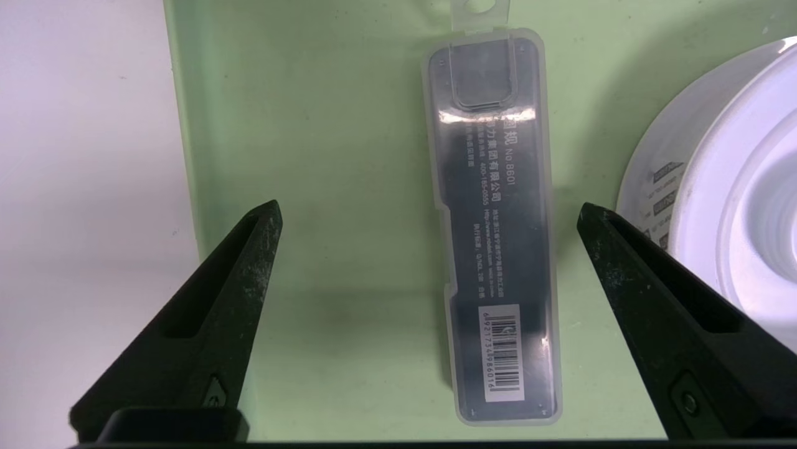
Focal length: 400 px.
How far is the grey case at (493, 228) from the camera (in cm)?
12.7
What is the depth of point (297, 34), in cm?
13.6
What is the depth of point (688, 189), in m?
0.097
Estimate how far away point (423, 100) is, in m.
0.135
